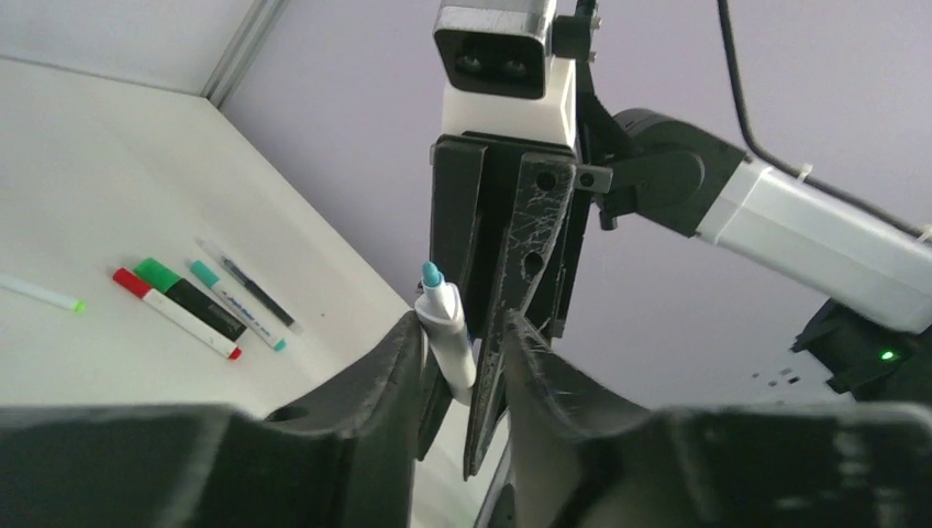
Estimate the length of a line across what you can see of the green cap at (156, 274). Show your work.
Real size ~ 3.3 cm
Endpoints: (139, 263), (172, 285)
Size in the image = sqrt((172 - 139)**2 + (285 - 263)**2) = 40 px
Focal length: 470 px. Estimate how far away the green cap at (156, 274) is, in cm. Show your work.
Distance from the camera = focal length * real size / size in the image = 470 * 3.3 / 40 = 38.8 cm
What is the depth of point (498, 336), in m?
0.183
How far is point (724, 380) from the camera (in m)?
0.676
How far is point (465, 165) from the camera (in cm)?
18.9
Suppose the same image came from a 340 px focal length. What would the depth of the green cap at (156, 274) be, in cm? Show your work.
Distance from the camera = focal length * real size / size in the image = 340 * 3.3 / 40 = 28.1 cm
